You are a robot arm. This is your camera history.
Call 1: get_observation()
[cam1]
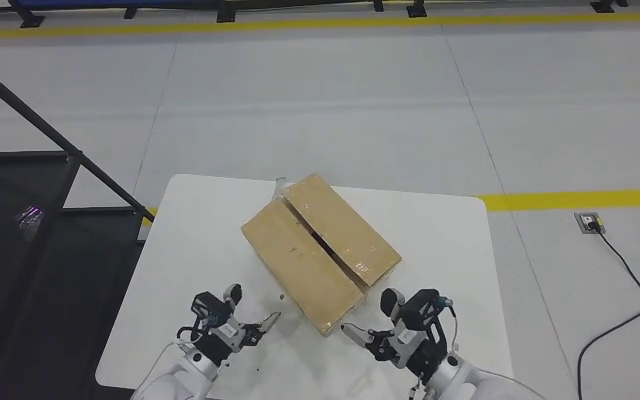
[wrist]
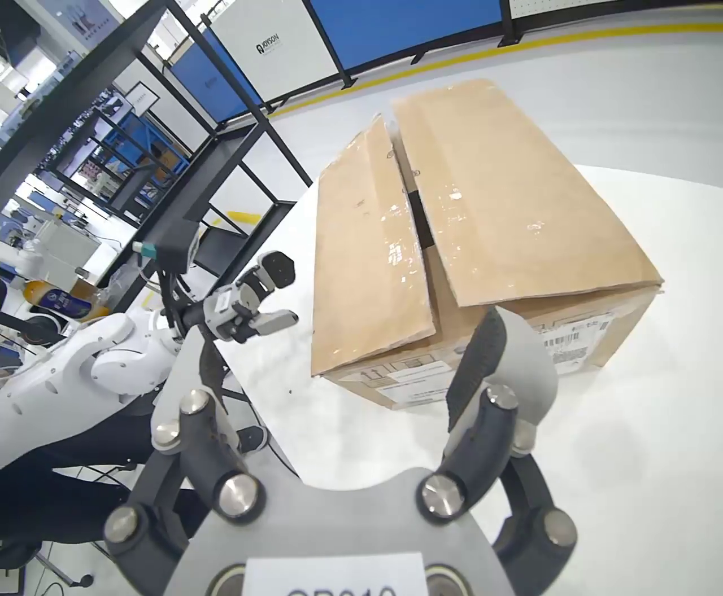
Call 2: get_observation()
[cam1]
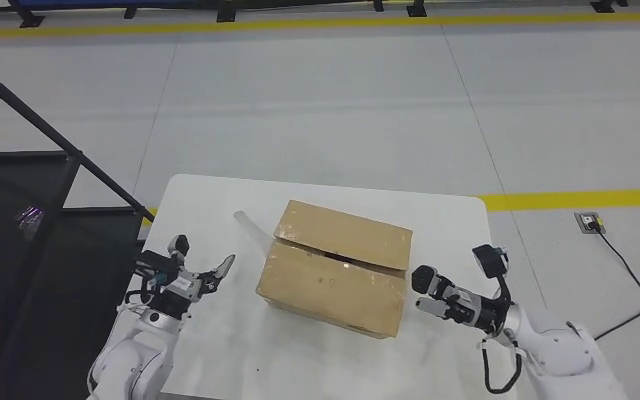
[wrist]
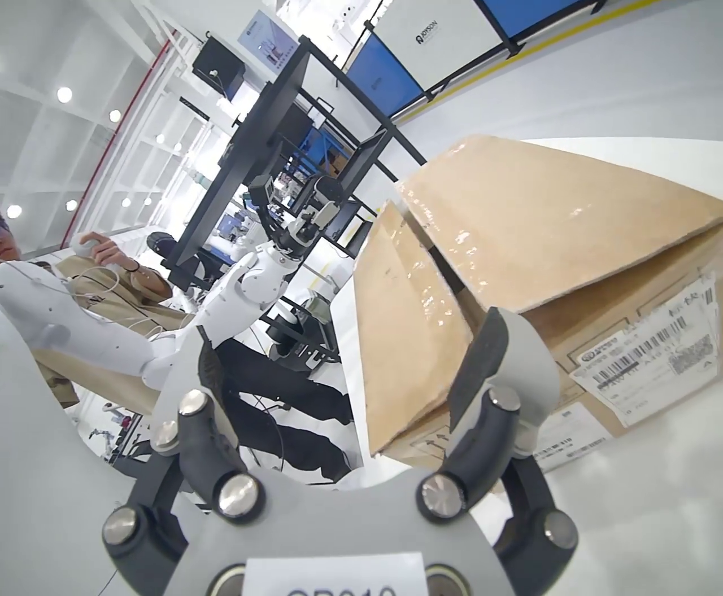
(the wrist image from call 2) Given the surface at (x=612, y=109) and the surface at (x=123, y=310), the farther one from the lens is the surface at (x=612, y=109).
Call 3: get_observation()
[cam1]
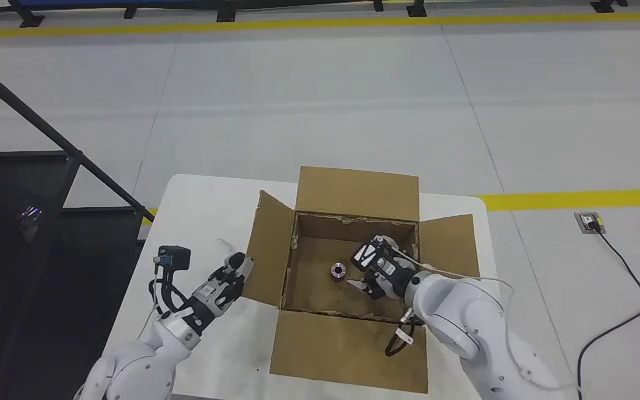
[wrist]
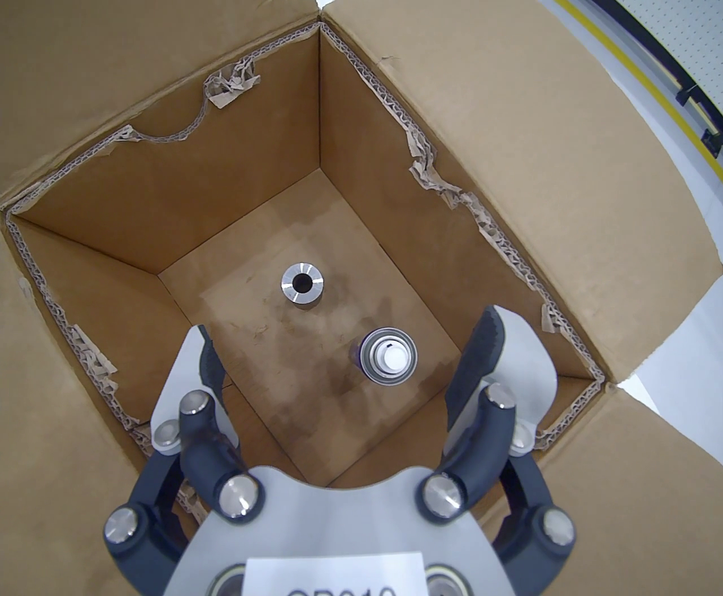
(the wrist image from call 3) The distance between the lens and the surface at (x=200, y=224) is 261mm.
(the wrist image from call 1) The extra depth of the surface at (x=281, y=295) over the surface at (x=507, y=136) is 341mm.
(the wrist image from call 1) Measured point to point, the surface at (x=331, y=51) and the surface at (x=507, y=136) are 3017mm apart.
